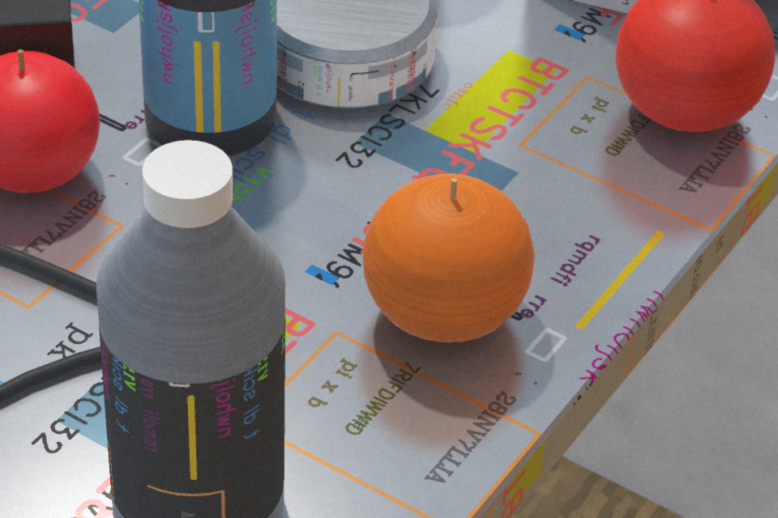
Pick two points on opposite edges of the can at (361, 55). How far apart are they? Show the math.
True span ≈ 7.5 cm
Edge pixels: (276, 55), (433, 55)
Span in pixels = 433 − 276 = 157 px
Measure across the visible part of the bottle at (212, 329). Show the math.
True span ≈ 6.5 cm
Edge pixels: (99, 329), (284, 329)
Span in pixels = 284 − 99 = 185 px
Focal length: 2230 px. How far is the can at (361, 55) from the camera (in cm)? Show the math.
Distance = focal length × true span / span in pixels = 2230 × 7.5 / 157 = 106.5 cm
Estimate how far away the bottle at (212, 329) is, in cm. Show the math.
Distance = focal length × true span / span in pixels = 2230 × 6.5 / 185 = 78.4 cm
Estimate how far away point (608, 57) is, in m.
1.079
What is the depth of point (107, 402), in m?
0.804
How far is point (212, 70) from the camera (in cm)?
97.9
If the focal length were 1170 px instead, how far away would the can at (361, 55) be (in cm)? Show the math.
Distance = focal length × true span / span in pixels = 1170 × 7.5 / 157 = 55.9 cm
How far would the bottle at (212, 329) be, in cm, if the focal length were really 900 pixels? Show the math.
Distance = focal length × true span / span in pixels = 900 × 6.5 / 185 = 31.6 cm
